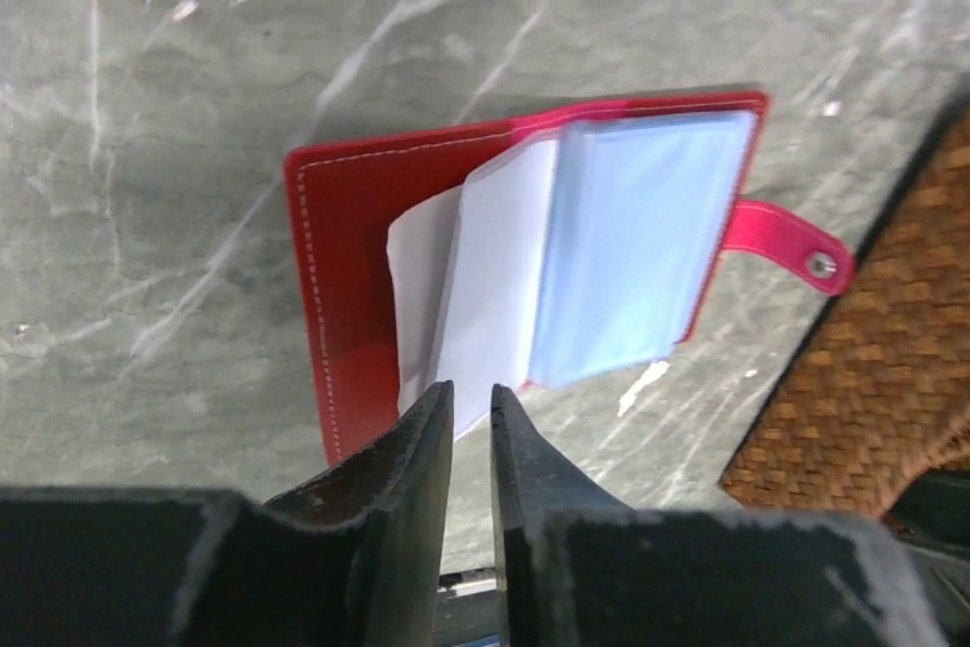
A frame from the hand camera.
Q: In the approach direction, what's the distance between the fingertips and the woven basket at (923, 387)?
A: Approximately 6.3 cm.
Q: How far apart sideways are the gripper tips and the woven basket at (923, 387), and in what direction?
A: Something like 19.7 cm to the right.
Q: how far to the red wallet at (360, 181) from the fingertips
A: Close to 6.1 cm.
